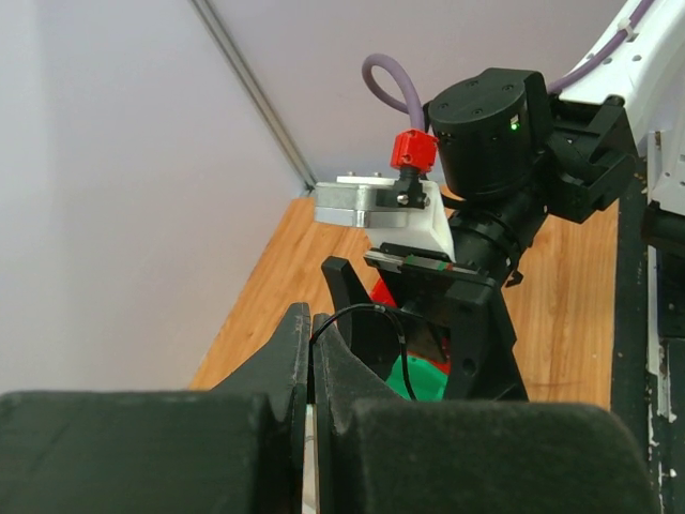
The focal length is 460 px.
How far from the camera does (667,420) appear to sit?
544 mm

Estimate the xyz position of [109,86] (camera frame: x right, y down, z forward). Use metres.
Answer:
(-0.394, -0.289, 0.756)

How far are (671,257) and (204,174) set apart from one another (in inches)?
31.12

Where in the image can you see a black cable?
(366, 306)

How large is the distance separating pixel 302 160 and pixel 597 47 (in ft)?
2.817

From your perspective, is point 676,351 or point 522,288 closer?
point 676,351

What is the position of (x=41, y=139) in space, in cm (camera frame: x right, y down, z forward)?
(-45.4, -17.7, 66.4)

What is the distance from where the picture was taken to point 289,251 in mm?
1041

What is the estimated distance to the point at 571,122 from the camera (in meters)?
0.348

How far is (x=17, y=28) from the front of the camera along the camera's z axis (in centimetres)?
63.7

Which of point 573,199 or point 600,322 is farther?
point 600,322

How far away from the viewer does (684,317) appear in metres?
0.604

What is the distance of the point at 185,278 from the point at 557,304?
65.3cm

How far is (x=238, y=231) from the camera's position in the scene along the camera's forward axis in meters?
1.014

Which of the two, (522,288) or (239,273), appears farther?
(239,273)

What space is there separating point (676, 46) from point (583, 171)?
13.2 centimetres

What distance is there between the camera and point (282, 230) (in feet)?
3.615

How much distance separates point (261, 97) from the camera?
3.414ft
